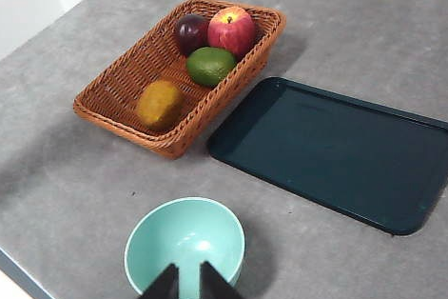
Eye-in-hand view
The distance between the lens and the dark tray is forty-nine centimetres.
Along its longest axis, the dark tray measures twenty-seven centimetres.
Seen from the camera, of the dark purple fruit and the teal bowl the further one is the dark purple fruit.
